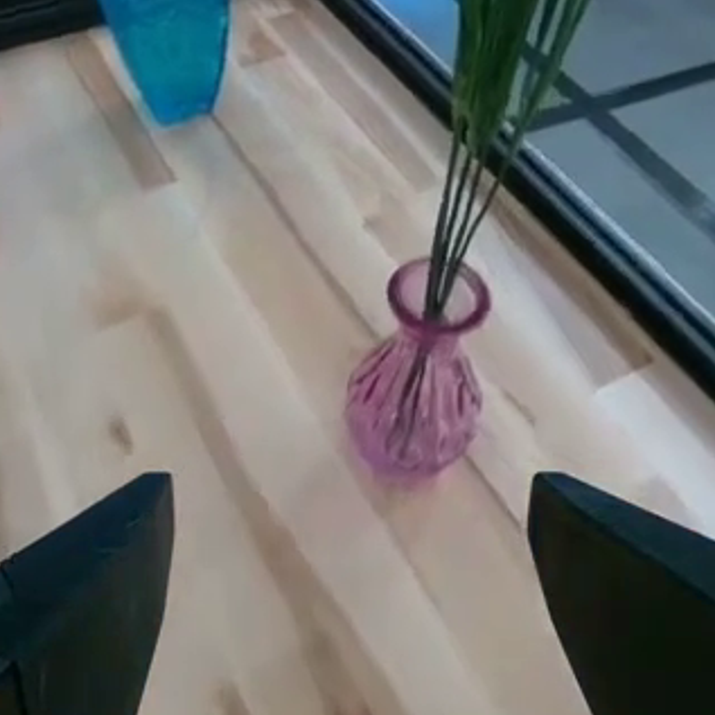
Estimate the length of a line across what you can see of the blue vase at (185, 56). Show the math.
Actual size ~ 6.7 cm
Edges: (120, 56), (226, 56)
Apparent size = 226 - 120 = 106 px
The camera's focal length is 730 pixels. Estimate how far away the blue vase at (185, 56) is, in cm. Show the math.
Distance = focal length * actual size / apparent size = 730 * 6.7 / 106 = 46.1 cm
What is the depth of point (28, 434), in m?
0.359
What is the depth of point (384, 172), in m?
0.472
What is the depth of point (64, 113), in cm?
50.9
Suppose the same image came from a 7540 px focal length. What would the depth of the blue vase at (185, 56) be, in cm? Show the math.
Distance = focal length * actual size / apparent size = 7540 * 6.7 / 106 = 476.6 cm
